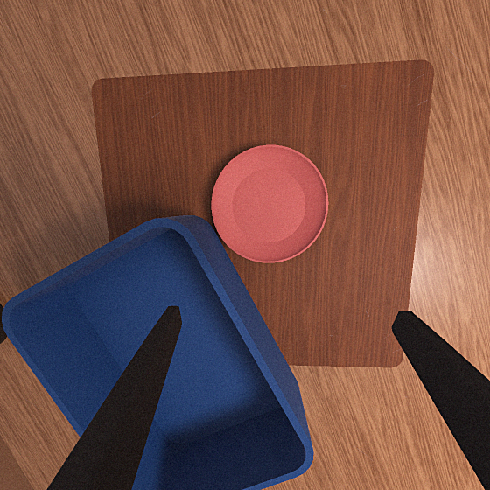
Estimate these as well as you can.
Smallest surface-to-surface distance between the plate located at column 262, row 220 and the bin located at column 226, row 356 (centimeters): 0.6
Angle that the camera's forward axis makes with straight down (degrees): 10
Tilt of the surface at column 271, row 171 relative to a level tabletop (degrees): 3
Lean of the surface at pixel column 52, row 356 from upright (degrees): 0
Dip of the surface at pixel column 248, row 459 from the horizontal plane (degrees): 90
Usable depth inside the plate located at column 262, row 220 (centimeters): 1.2
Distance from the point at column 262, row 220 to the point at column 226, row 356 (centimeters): 19.5
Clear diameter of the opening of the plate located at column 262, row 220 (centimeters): 13.1
